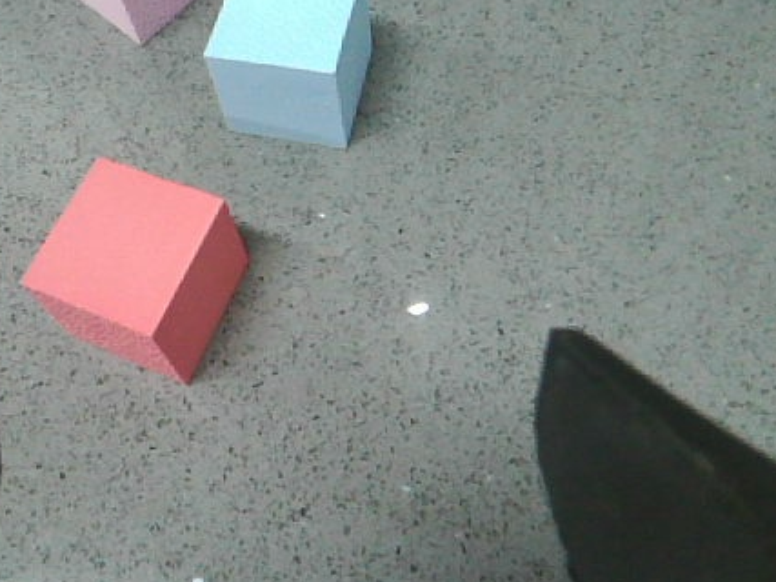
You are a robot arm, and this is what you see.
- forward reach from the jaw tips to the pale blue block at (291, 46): 11.0 in
